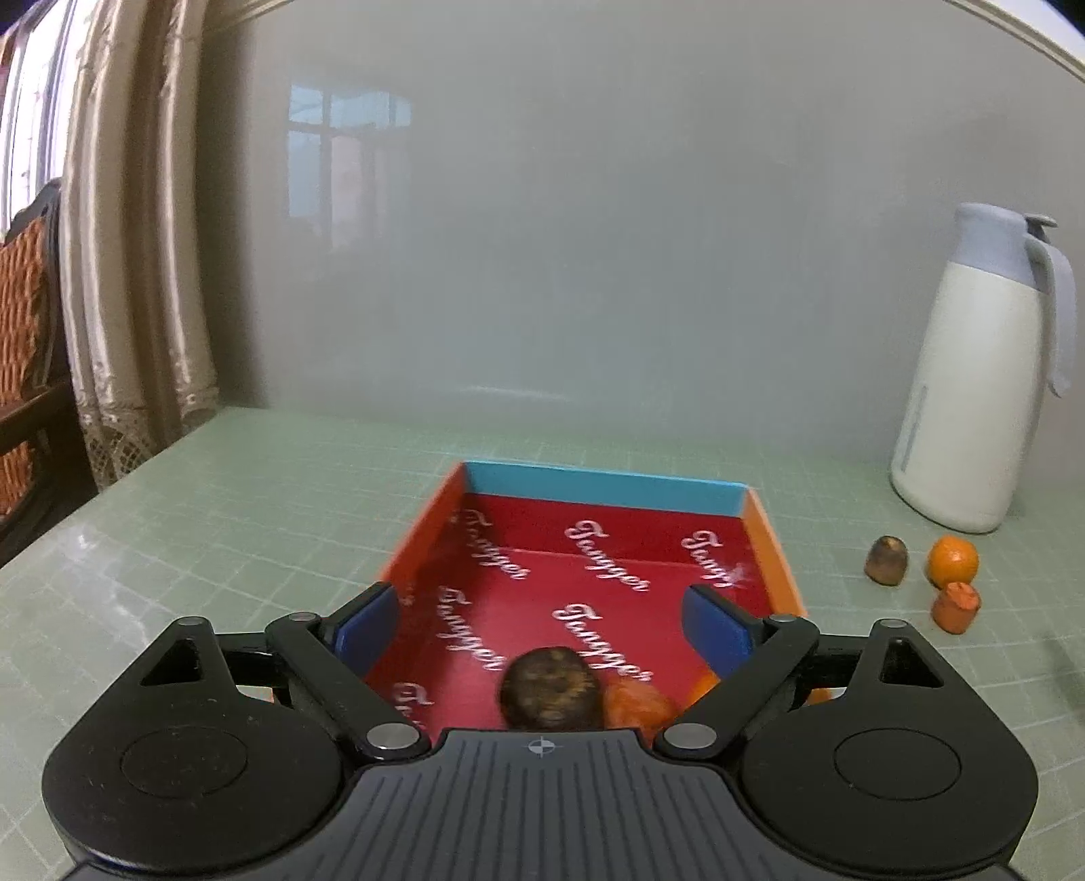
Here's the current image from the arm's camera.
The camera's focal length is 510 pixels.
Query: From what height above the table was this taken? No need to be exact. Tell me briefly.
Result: The camera is at 19 centimeters.
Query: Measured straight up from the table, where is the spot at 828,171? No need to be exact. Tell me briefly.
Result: It's 28 centimeters up.
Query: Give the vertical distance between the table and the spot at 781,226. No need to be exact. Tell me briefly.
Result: Its height is 21 centimeters.
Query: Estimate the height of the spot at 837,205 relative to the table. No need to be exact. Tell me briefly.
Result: It's 24 centimeters up.
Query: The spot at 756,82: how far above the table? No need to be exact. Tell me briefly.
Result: It's 35 centimeters up.
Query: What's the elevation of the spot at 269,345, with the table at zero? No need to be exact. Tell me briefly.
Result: It's 6 centimeters up.
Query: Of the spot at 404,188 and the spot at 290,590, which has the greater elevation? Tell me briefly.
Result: It's the spot at 404,188.
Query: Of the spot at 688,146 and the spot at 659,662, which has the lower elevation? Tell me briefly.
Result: It's the spot at 659,662.
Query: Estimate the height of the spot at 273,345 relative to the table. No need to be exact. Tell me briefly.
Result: Its height is 6 centimeters.
